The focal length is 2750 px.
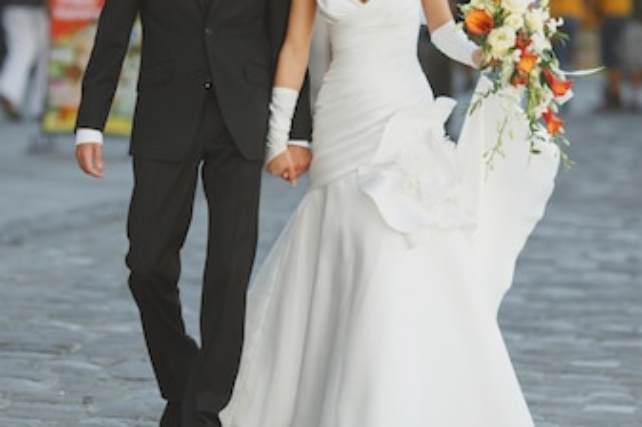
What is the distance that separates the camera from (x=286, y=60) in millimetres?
7058

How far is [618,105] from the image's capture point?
28944 millimetres

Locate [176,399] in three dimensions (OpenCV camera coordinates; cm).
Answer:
(-38, 49, 723)

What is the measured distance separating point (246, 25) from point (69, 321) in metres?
3.00

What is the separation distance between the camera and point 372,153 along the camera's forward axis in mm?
7061

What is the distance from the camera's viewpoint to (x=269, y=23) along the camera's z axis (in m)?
7.13

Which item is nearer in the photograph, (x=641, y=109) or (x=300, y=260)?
(x=300, y=260)

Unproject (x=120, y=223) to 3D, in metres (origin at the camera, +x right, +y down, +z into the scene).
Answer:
(-0.99, 0.05, 13.65)

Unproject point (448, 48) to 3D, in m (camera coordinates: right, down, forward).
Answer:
(0.33, -0.43, 7.15)

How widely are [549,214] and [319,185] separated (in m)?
7.91

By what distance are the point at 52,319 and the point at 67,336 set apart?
471mm

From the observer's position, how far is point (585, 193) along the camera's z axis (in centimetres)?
1669

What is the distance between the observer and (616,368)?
900 cm

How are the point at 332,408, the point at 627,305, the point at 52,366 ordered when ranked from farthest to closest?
the point at 627,305 > the point at 52,366 > the point at 332,408

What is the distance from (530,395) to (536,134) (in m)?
1.56

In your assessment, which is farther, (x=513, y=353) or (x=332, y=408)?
(x=513, y=353)

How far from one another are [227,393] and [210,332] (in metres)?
0.16

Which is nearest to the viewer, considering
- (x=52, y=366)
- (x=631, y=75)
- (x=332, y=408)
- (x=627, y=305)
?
(x=332, y=408)

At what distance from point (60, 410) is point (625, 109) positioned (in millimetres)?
21719

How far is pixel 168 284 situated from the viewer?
7.14 metres

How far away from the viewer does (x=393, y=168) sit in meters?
7.04

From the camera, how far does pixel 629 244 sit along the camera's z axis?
44.0 feet

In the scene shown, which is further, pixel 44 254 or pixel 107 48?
pixel 44 254
